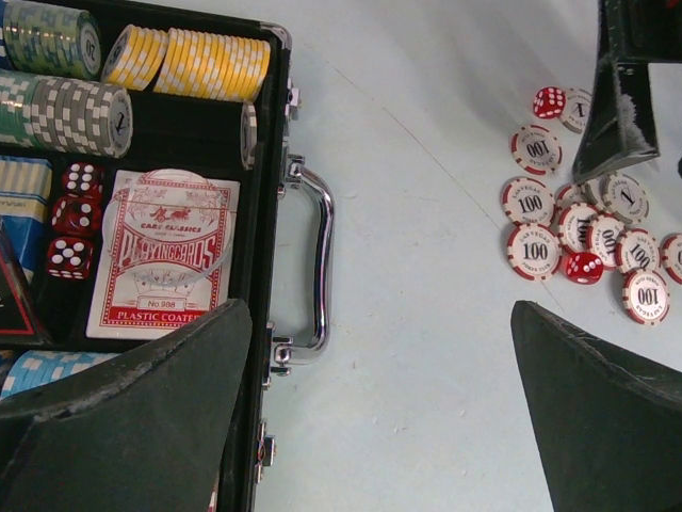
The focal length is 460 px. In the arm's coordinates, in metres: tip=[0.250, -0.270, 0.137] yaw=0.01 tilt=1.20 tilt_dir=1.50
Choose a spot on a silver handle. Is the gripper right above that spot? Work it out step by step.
Silver handle: at (294, 352)
Where the gripper would land: (335, 353)
Gap right in the picture ≈ -0.024 m
Gap up in the picture ≈ -0.001 m
Picture right, in the arm's axes = (cos(yaw), sin(yaw)) = (cos(0.01), sin(0.01)) = (1.000, 0.010)
Picture up, in the arm's axes = (-sin(yaw), cos(yaw)) = (-0.010, 1.000)
Move = gap right · picture right + gap up · picture up = -0.024 · (1.000, 0.010) + (-0.001) · (-0.010, 1.000) = (-0.024, -0.001) m
Goal = tip + move = (0.250, -0.270) + (-0.024, -0.001) = (0.226, -0.271) m
Length of the move = √((-0.024)² + (-0.001)²) = 0.024 m
Lined up (within 0.02 m)? 0.024 ≥ 0.02, so no
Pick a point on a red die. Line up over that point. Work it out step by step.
Red die: at (68, 250)
Where the gripper would land: (335, 353)
Gap right in the picture ≈ -0.139 m
Gap up in the picture ≈ 0.045 m
Picture right, in the arm's axes = (cos(yaw), sin(yaw)) = (cos(0.01), sin(0.01)) = (1.000, 0.010)
Picture up, in the arm's axes = (-sin(yaw), cos(yaw)) = (-0.010, 1.000)
Move = gap right · picture right + gap up · picture up = -0.139 · (1.000, 0.010) + 0.045 · (-0.010, 1.000) = (-0.139, 0.044) m
Goal = tip + move = (0.250, -0.270) + (-0.139, 0.044) = (0.111, -0.226) m
Length of the move = √((-0.139)² + 0.044²) = 0.146 m
Already lined up (within 0.02 m)? 0.146 ≥ 0.02, so no
